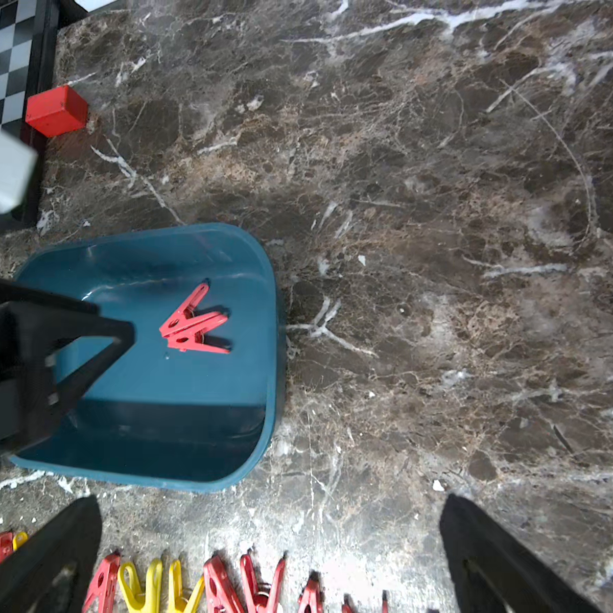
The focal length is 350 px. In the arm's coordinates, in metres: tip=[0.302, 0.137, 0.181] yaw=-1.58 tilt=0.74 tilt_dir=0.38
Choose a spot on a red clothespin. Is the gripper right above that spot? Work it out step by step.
Red clothespin: pixel (220, 594)
Where the gripper would land: (346, 438)
Offset right in the picture ≈ -0.094 m
Offset up in the picture ≈ -0.106 m
Picture right, in the arm's axes = (cos(yaw), sin(yaw)) = (cos(-1.58), sin(-1.58)) = (-0.009, -1.000)
Picture up, in the arm's axes = (-sin(yaw), cos(yaw)) = (1.000, -0.009)
Move = offset right × picture right + offset up × picture up = -0.094 × (-0.009, -1.000) + (-0.106) × (1.000, -0.009) = (-0.105, 0.095) m
New position = tip + move = (0.302, 0.137) + (-0.105, 0.095) = (0.197, 0.232) m
Length of the move = √((-0.105)² + 0.095²) = 0.142 m
Lined up (within 0.02 m)? 0.142 ≥ 0.02, so no
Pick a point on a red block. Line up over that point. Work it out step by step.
Red block: pixel (56, 111)
Where the gripper would land: (346, 438)
Offset right in the picture ≈ -0.290 m
Offset up in the picture ≈ 0.303 m
Picture right, in the arm's axes = (cos(yaw), sin(yaw)) = (cos(-1.58), sin(-1.58)) = (-0.009, -1.000)
Picture up, in the arm's axes = (-sin(yaw), cos(yaw)) = (1.000, -0.009)
Move = offset right × picture right + offset up × picture up = -0.290 × (-0.009, -1.000) + 0.303 × (1.000, -0.009) = (0.306, 0.287) m
New position = tip + move = (0.302, 0.137) + (0.306, 0.287) = (0.608, 0.424) m
Length of the move = √(0.306² + 0.287²) = 0.420 m
Lined up already (within 0.02 m)? 0.420 ≥ 0.02, so no
